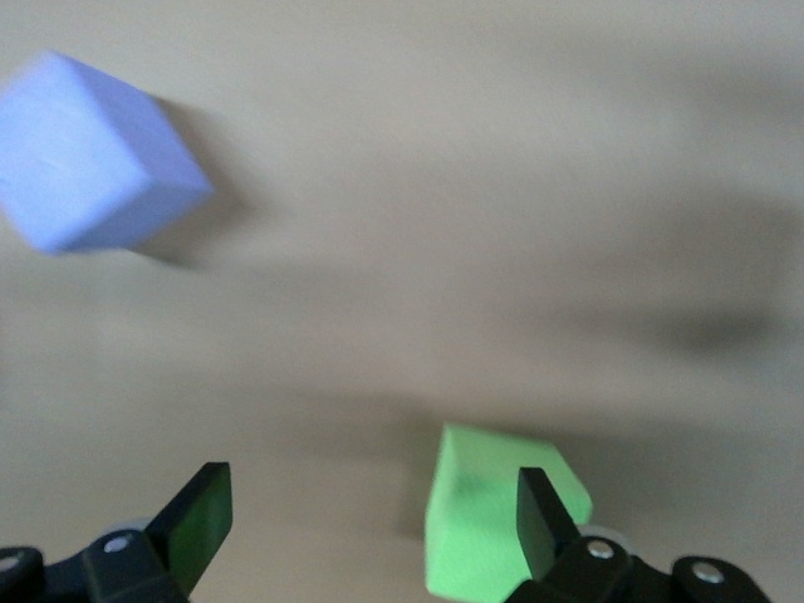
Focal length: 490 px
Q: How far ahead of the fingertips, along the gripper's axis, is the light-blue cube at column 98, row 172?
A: 3.7 centimeters
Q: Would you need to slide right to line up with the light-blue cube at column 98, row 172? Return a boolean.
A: false
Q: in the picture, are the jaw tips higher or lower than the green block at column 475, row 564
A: higher
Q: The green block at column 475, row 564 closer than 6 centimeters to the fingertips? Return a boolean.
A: false
